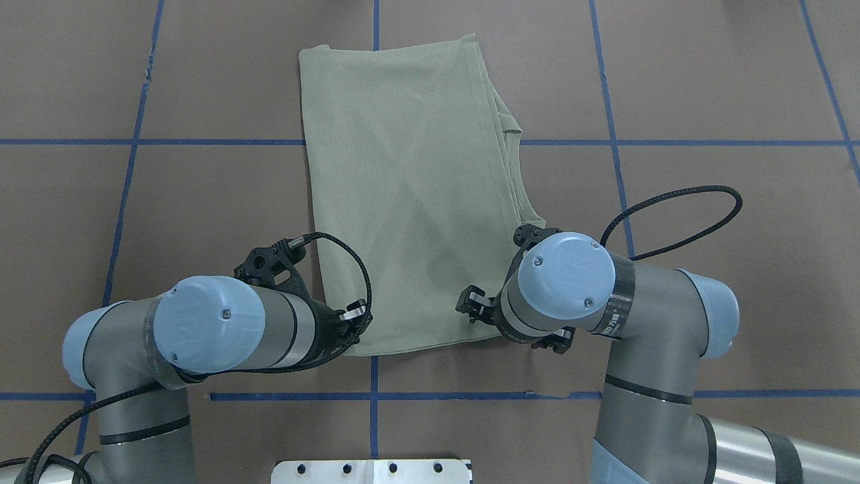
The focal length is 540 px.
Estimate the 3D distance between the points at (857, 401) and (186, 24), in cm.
121.7
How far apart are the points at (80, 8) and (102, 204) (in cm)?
40.1
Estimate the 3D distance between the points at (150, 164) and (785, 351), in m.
1.019
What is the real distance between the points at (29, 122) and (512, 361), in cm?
87.3
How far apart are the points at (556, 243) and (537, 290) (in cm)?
4.6
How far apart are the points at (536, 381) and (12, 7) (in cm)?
111.3
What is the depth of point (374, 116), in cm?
90.5
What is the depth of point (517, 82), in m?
0.927
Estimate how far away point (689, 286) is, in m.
0.487
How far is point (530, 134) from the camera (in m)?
0.903
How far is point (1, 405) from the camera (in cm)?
74.5
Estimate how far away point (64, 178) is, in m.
0.866
